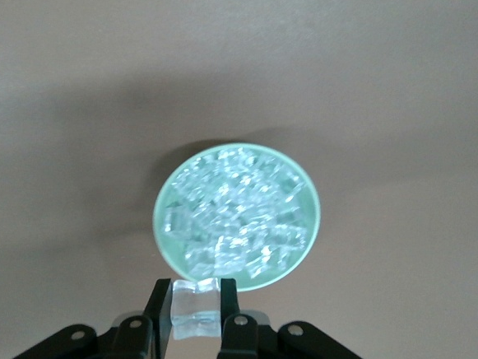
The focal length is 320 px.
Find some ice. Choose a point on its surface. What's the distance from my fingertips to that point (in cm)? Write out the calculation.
Where the fingertips would meet: pixel (195, 296), depth ≈ 16.4 cm
Ice: pixel (195, 305), depth ≈ 15.4 cm
Ahead = object depth - fingertip depth = 15.4 - 16.4 = -1.0 cm
Right of the fingertips ≈ 0.1 cm
Down from the fingertips ≈ 0.1 cm
Distance = √(ahead² + right² + down²) = √((-1.0)² + 0.1² + 0.1²) = 1.0 cm
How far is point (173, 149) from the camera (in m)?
0.289
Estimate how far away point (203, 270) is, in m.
0.279
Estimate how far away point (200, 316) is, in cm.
15.0
